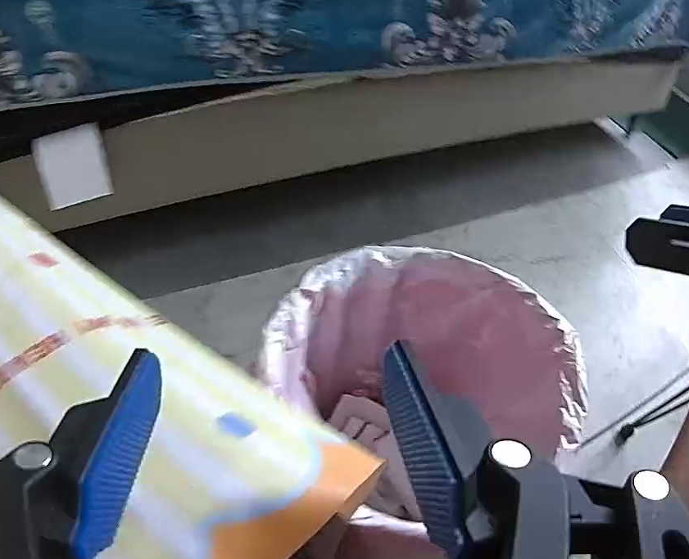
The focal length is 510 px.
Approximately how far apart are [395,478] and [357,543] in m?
0.177

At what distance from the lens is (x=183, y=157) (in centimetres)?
61.7

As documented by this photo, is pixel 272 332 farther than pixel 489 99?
No

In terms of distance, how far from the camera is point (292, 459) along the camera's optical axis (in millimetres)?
186

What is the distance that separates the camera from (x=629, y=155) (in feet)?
3.687

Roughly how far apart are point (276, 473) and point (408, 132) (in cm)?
66.8

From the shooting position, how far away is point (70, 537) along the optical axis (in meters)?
0.059

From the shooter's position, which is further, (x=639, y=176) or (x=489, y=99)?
(x=639, y=176)

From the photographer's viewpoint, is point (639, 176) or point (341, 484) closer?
point (341, 484)

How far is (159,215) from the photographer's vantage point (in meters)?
0.833

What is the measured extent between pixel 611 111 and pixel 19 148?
110.8 cm

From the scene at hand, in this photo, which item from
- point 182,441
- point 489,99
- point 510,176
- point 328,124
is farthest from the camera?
point 510,176

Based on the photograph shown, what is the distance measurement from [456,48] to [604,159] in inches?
26.16

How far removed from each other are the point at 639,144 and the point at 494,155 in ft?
1.655

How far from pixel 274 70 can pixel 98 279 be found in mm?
387

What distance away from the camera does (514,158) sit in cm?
104.5

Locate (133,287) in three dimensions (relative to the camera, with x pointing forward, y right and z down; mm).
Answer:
(730, -323, 16)

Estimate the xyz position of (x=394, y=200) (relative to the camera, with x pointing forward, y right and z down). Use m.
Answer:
(0.914, 0.093, -0.142)

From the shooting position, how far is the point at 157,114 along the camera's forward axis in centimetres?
55.5

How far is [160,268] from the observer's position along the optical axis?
0.759 m

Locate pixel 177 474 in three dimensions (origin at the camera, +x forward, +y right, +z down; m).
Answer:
(0.163, -0.057, 0.070)

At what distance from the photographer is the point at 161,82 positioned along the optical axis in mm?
503

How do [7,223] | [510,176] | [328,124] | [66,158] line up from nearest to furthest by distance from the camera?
[7,223], [66,158], [328,124], [510,176]
